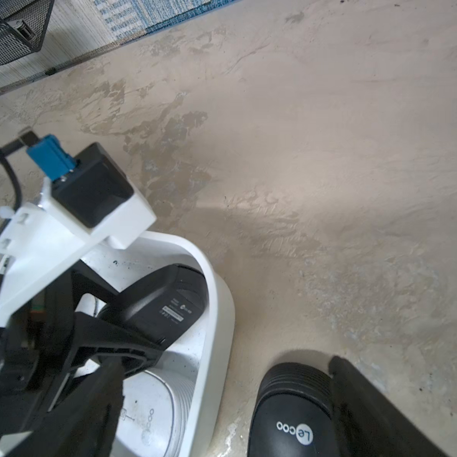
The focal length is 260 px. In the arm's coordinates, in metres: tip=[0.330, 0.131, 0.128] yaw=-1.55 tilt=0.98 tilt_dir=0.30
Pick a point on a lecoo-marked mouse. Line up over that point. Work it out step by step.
Lecoo-marked mouse: at (292, 411)
Going straight down, the gripper lands at: (279, 372)
Offset right in the image ≈ 0.008 m
Offset up in the image ≈ -0.019 m
Image right, in the arm's axes = (cos(yaw), sin(yaw)) = (cos(-1.55), sin(-1.55)) = (0.021, -1.000)
Image up, in the arm's axes = (-sin(yaw), cos(yaw)) = (1.000, 0.021)
Move = offset right * image right + offset up * image up = 0.008 * (0.021, -1.000) + (-0.019) * (1.000, 0.021) = (-0.019, -0.008) m
Goal = tip + move = (0.330, 0.131) + (-0.019, -0.008) = (0.311, 0.123) m
Length of the move = sqrt((-0.019)^2 + (-0.008)^2) = 0.021 m
Lined up already (within 0.02 m)? 0.021 >= 0.02, so no
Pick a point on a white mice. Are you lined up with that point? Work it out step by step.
White mice: at (157, 398)
Going straight down, the gripper lands at: (279, 372)
Offset right in the image ≈ -0.087 m
Offset up in the image ≈ -0.017 m
Image right, in the arm's axes = (cos(yaw), sin(yaw)) = (cos(-1.55), sin(-1.55)) = (0.021, -1.000)
Image up, in the arm's axes = (-sin(yaw), cos(yaw)) = (1.000, 0.021)
Move = offset right * image right + offset up * image up = -0.087 * (0.021, -1.000) + (-0.017) * (1.000, 0.021) = (-0.019, 0.087) m
Goal = tip + move = (0.330, 0.131) + (-0.019, 0.087) = (0.311, 0.218) m
Length of the move = sqrt((-0.019)^2 + 0.087^2) = 0.089 m
Lined up (within 0.02 m)? 0.089 >= 0.02, so no
